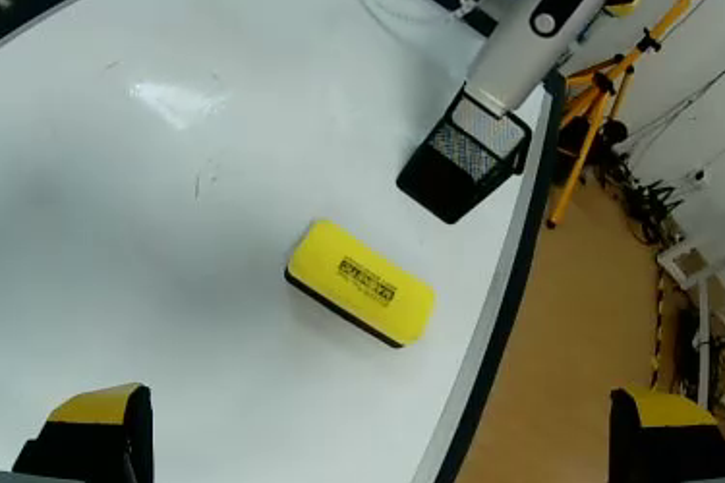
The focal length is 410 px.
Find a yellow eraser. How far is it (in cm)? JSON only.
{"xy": [335, 267], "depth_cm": 29.4}
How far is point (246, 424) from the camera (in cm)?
23.1
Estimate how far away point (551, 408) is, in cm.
127.6
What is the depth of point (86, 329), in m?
0.211
